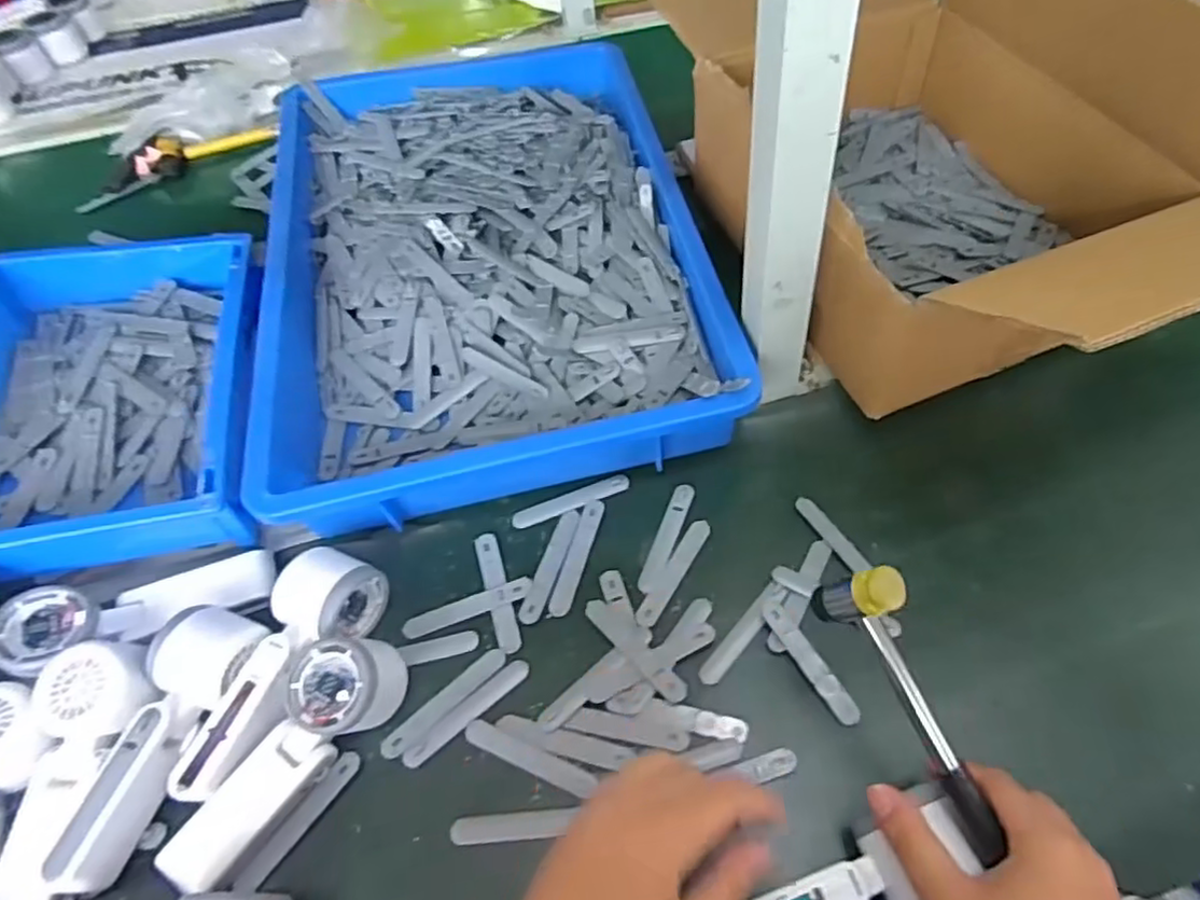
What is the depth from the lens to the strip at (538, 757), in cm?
46.8
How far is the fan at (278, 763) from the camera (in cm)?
45.3
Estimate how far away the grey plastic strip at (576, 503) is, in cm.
57.3
